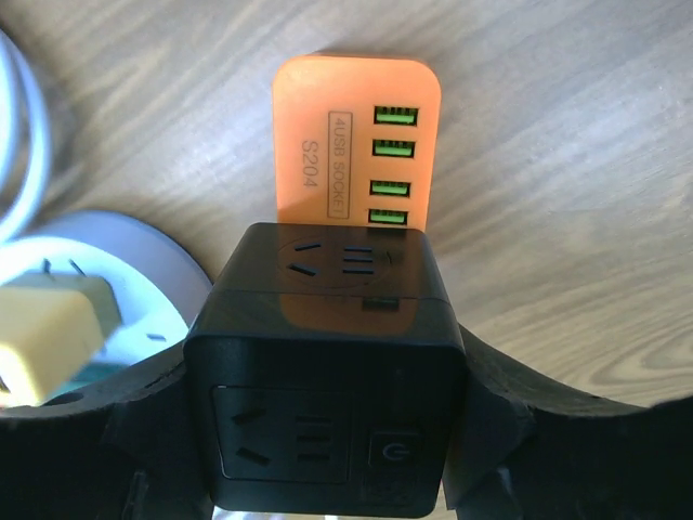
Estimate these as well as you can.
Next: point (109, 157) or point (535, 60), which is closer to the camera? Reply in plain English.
Point (535, 60), it seems.
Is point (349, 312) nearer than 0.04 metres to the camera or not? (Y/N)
N
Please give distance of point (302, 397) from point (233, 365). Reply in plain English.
Straight line: 0.016 metres.
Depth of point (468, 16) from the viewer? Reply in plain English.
I'd say 0.139 metres.
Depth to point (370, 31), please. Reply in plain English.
That's 0.143 metres.
